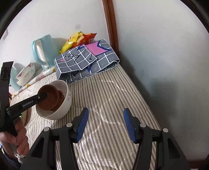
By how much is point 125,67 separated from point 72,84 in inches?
15.77

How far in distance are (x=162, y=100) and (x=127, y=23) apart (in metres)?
0.391

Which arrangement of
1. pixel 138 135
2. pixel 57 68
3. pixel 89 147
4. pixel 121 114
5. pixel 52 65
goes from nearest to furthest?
pixel 138 135, pixel 89 147, pixel 121 114, pixel 57 68, pixel 52 65

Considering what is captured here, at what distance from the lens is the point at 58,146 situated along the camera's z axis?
5.79 inches

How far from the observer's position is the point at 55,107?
0.567ft

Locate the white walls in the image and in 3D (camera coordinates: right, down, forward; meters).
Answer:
[163,45], at (0.178, -0.135, 0.175)

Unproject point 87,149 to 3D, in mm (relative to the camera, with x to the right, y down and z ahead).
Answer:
(-42, 137, 144)

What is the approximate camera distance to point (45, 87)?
0.578ft

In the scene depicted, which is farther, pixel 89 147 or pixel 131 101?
pixel 131 101

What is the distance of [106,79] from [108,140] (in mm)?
187

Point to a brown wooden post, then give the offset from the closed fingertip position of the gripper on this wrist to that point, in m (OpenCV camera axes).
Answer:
(111, 26), offset (0.032, -0.456, 0.285)

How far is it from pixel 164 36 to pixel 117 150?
324mm

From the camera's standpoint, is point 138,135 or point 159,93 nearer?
point 138,135

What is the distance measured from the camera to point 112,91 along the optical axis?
0.238m

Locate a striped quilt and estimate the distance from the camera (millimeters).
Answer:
(111, 91), 239 millimeters

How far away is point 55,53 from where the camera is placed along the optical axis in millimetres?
361

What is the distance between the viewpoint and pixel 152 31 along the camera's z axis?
18.3 centimetres

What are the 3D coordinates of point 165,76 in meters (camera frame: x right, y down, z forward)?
(0.205, -0.046, 0.221)

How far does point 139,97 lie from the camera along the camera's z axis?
21.5 centimetres

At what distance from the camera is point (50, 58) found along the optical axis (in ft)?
1.122
